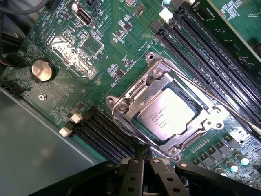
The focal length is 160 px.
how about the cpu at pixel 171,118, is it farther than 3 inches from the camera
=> yes
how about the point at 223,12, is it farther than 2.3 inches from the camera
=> yes
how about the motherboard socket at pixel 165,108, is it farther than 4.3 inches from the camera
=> yes
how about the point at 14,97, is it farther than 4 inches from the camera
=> yes
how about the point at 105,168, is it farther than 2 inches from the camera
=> yes
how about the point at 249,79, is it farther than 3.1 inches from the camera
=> yes
